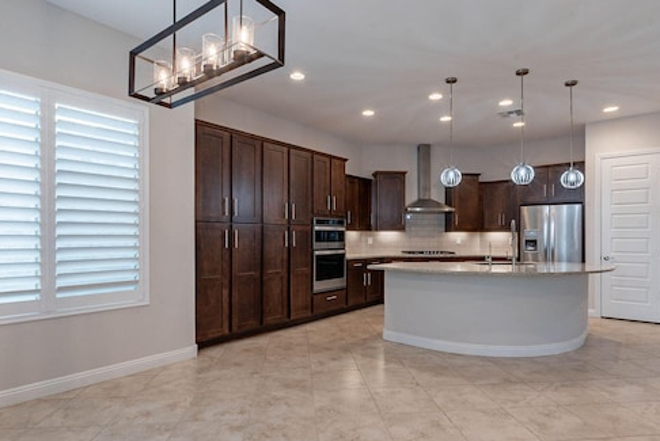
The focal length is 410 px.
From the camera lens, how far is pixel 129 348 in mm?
3640

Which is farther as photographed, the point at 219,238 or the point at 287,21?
the point at 219,238

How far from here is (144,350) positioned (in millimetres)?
3750

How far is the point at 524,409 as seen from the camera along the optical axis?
281cm

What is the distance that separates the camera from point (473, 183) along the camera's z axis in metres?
7.69

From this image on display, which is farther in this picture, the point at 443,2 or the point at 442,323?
the point at 442,323

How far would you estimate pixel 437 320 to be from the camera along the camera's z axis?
435 centimetres

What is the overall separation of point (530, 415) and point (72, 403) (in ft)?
10.5

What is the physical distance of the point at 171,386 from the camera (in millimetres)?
3331

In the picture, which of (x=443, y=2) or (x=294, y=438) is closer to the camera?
(x=294, y=438)

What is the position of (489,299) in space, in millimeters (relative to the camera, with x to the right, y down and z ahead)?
(1615, 800, 4123)

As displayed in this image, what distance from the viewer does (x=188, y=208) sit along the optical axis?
13.5ft

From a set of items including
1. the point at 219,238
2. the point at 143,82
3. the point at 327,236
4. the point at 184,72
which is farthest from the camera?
the point at 327,236

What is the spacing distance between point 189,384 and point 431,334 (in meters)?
2.46

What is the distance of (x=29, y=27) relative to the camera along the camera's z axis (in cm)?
315

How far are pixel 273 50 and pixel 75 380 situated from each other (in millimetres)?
3284

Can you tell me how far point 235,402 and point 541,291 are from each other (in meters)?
3.10

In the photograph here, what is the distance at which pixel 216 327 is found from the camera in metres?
4.55

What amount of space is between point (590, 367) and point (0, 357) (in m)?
4.78

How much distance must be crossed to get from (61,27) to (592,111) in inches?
237

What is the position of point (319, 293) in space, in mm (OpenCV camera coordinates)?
(-140, 1063, 5938)

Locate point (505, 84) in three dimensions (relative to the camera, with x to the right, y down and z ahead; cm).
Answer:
(197, -151, 466)

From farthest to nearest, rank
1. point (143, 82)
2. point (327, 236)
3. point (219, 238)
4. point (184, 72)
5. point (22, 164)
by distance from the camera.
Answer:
1. point (327, 236)
2. point (219, 238)
3. point (143, 82)
4. point (22, 164)
5. point (184, 72)
